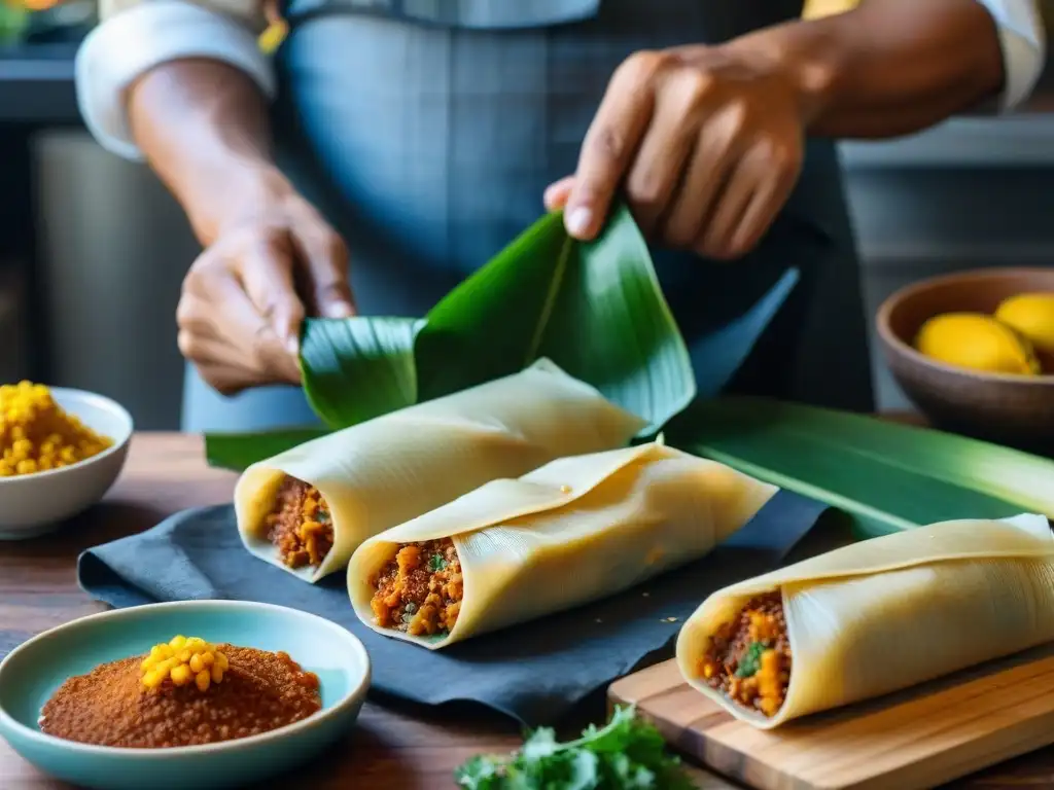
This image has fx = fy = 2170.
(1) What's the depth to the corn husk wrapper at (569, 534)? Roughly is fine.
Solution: 82 centimetres.
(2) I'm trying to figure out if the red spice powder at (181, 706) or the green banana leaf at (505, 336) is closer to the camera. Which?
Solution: The red spice powder.
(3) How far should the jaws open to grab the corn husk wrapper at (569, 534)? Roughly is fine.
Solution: 5 centimetres.
